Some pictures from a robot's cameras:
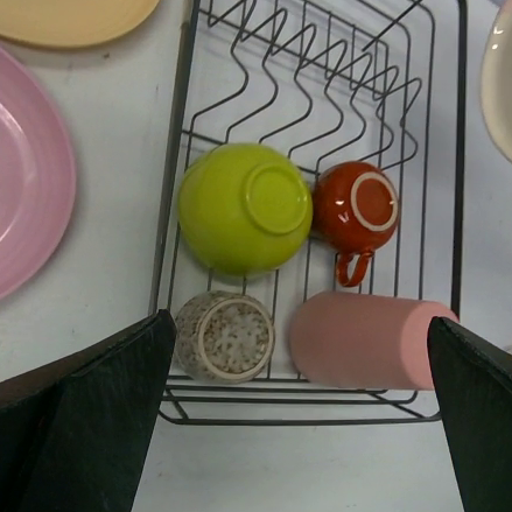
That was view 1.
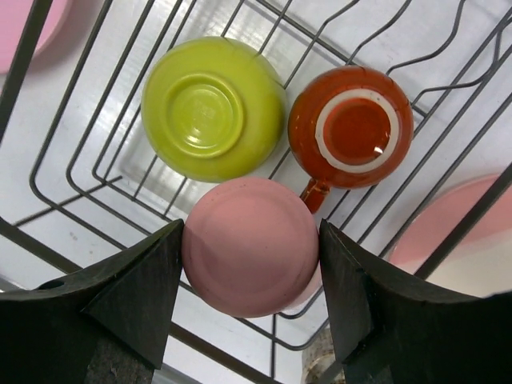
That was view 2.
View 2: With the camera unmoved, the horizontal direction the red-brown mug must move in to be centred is left.
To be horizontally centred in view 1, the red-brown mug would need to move left.
